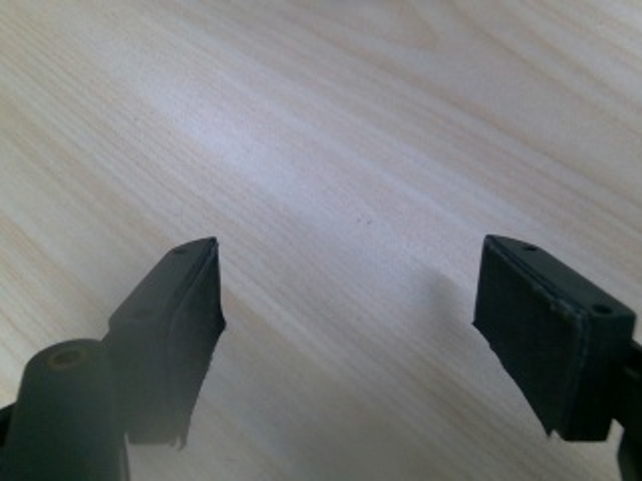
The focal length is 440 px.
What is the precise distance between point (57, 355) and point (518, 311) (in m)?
0.079

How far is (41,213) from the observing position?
139 millimetres

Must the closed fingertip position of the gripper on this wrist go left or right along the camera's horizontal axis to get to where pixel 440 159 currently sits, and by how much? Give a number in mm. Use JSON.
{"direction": "right", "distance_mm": 30}

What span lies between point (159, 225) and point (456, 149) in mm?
96

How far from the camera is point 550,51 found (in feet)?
0.465

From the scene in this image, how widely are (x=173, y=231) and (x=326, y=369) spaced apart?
63 mm

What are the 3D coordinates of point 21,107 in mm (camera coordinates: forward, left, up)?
(148, 104, 46)

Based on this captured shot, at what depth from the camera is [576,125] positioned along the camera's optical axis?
136mm

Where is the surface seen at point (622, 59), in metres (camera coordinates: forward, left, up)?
(0.140, -0.096, 0.058)

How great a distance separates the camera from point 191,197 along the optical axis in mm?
138

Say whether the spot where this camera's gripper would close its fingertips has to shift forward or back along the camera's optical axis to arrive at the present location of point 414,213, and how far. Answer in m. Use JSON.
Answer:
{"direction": "forward", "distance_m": 0.020}

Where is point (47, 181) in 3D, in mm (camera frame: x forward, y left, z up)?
(142, 91, 20)

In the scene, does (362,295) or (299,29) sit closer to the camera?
(362,295)

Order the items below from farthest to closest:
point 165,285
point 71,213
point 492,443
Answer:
point 71,213
point 492,443
point 165,285

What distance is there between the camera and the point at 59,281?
134 mm

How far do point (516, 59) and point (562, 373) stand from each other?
0.360 ft

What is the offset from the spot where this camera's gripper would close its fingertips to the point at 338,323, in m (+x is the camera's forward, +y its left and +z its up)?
(0.015, 0.002, -0.018)

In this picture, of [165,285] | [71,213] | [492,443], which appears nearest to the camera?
[165,285]

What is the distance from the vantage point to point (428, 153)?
0.137 metres

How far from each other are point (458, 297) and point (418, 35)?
0.088m

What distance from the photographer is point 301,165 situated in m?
0.138

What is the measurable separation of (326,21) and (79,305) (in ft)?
0.404

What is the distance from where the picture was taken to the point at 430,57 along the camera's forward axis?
0.144 meters

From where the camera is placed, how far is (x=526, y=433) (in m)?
0.118

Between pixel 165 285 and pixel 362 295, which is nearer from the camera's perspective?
pixel 165 285

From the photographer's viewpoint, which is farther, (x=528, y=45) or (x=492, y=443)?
(x=528, y=45)

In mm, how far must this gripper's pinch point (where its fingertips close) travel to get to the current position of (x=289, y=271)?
25
